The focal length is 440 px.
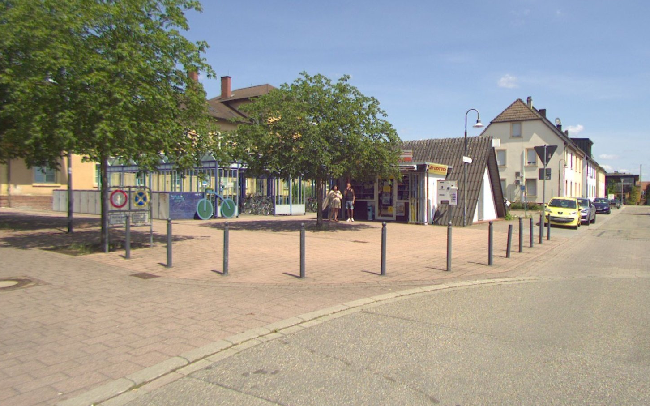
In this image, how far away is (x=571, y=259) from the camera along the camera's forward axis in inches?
383

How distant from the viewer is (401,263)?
28.8 ft

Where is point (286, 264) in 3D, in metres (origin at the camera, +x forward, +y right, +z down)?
(8.55, -0.72, 1.13)

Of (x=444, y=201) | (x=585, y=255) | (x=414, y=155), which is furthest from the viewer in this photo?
(x=414, y=155)

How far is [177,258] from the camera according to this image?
30.7 feet

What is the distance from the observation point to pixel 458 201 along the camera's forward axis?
18374 mm

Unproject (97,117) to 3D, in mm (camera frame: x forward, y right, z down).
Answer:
(10166, -5015, -1835)

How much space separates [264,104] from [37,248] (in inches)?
329

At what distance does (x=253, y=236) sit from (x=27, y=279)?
281 inches

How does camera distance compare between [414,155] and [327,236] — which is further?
[414,155]

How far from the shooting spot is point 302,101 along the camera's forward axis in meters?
18.5

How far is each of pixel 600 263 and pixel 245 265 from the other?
7.53m

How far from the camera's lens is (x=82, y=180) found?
34419mm

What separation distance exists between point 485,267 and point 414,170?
441 inches

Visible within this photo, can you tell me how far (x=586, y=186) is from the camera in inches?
2354

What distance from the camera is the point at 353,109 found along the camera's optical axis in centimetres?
1562

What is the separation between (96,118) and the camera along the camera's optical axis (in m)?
10.4

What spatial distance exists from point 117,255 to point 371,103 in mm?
9991

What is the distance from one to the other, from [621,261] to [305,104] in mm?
12739

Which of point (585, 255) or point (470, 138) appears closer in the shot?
point (585, 255)

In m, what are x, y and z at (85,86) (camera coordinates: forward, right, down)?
(10.46, -5.44, -2.55)

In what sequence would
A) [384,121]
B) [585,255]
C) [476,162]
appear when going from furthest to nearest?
[476,162] > [384,121] > [585,255]

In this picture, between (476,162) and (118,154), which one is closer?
(118,154)
